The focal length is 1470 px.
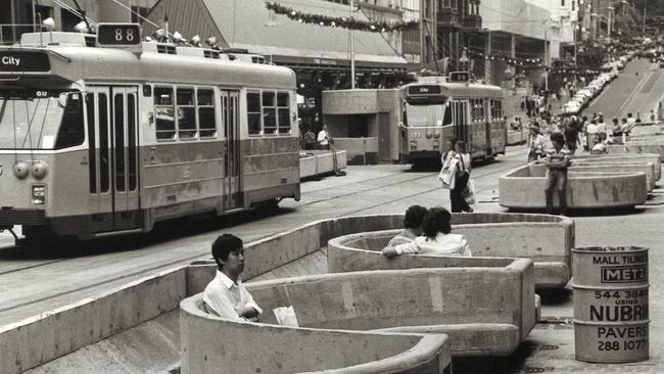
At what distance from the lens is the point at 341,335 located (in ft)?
30.6

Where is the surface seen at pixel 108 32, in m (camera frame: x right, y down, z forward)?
(-3.41, -2.36, 22.39)

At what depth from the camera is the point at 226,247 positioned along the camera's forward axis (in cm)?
1012

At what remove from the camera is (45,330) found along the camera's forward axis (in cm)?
1157

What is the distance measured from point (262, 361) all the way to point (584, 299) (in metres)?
3.24

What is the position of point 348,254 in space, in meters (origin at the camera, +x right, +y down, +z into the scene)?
(0.16, 0.66, 14.34)

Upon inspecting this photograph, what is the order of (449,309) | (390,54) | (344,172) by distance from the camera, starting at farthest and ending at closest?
(390,54) → (344,172) → (449,309)

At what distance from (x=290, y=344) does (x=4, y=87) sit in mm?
12604

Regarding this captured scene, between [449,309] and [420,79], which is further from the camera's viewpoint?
[420,79]

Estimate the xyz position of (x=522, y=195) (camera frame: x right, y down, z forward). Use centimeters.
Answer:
(369, 17, 2838)

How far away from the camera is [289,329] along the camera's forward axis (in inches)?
372

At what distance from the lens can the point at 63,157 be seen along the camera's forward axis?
68.6 feet

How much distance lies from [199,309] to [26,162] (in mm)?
11096

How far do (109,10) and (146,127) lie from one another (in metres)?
27.3

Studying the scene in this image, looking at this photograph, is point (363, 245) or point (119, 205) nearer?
point (363, 245)

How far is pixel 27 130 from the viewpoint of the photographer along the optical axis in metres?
20.9

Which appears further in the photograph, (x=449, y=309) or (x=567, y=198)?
(x=567, y=198)

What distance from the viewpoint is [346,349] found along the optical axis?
9.30 meters

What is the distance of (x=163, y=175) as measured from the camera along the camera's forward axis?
23.2 m

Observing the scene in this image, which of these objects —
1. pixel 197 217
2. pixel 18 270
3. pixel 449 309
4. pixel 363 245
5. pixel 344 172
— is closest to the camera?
pixel 449 309

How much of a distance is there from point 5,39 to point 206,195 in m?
20.3

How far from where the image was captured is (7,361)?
10.9 m

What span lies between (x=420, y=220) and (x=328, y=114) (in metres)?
42.6
